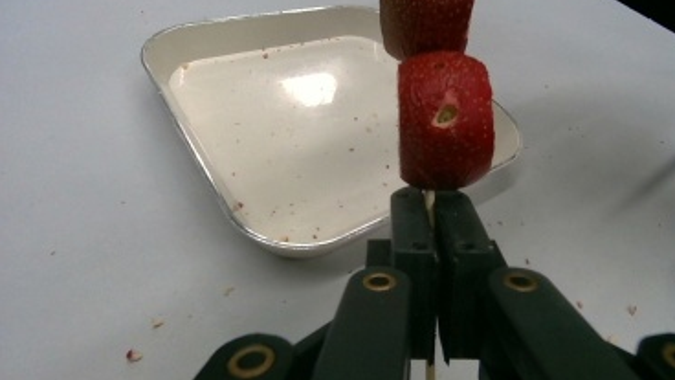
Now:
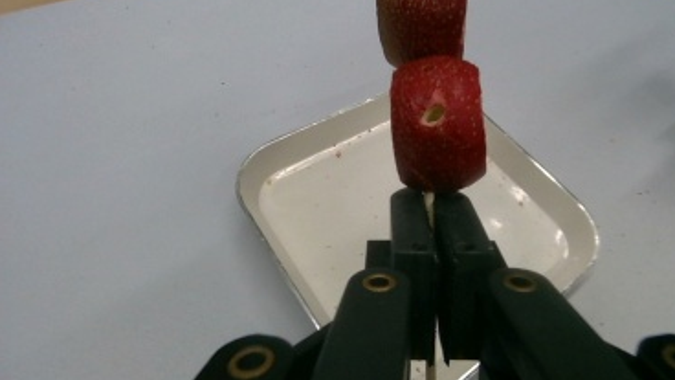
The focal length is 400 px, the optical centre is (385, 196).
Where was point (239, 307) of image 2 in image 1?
[123, 164]
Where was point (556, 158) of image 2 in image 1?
hidden
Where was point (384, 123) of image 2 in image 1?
[318, 41]
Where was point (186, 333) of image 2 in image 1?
[53, 179]
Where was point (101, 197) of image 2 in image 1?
out of view
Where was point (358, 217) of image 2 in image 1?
[275, 106]
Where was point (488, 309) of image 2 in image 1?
on the gripper
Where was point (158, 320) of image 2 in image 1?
[22, 165]
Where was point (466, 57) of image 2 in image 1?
hidden
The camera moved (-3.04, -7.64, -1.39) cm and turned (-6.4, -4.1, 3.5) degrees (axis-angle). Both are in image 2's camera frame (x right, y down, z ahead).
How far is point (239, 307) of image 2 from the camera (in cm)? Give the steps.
Match in image 1: (123, 164)
Lens distortion: small
With the camera's turn undone = (123, 164) rotated by (6.4, 4.1, -3.5) degrees = (156, 136)
Shift in y = 136 - 307 = -171 px
Pixels from centre = 136 - 196 = -60 px
Depth = (focal length · move down - pixels from centre · move ahead) / shift = (400 · (-7.64) - (-60) · (-1.39)) / (-171) = (-3056 - 83.4) / (-171) = -3139.4 / (-171) = 18.4 cm
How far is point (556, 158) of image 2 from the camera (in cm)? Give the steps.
Match in image 1: hidden, so can't triangulate
Estimated depth ≈ 26.0 cm
